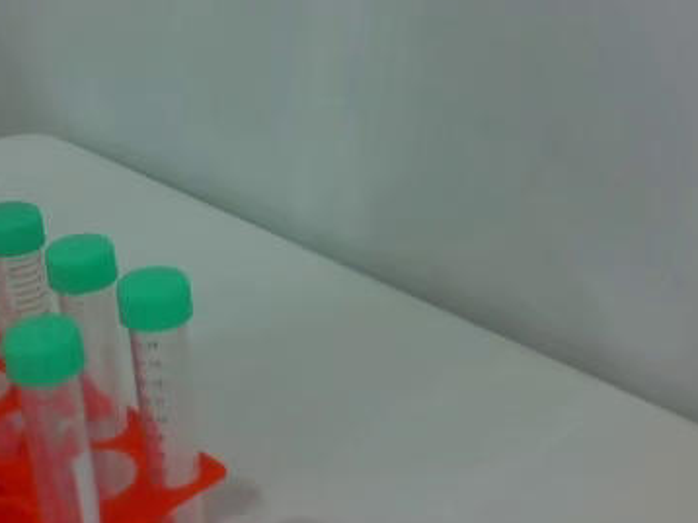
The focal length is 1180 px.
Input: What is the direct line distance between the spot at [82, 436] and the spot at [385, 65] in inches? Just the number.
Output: 10.8
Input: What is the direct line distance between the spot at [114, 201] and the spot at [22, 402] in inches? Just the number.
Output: 15.3
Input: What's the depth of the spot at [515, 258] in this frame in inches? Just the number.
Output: 21.0
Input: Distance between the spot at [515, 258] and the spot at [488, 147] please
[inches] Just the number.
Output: 2.1
